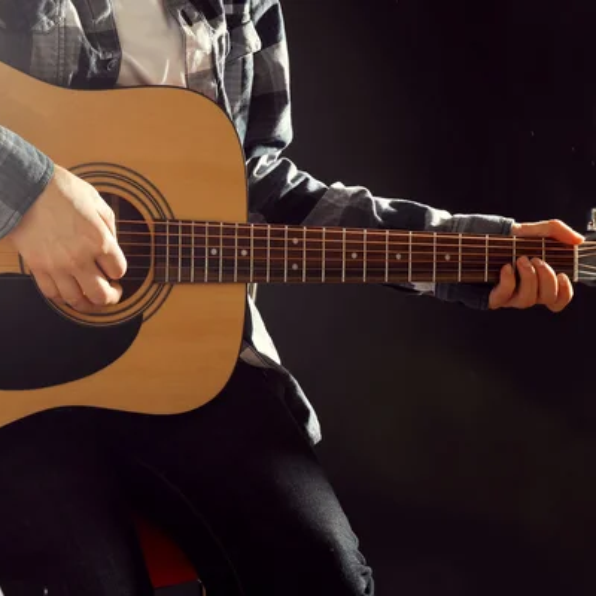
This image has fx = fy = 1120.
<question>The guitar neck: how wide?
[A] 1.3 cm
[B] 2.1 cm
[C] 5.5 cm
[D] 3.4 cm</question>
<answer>C</answer>
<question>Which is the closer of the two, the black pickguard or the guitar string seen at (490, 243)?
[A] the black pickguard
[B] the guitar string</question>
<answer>A</answer>
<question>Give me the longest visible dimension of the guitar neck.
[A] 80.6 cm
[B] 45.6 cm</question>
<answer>B</answer>
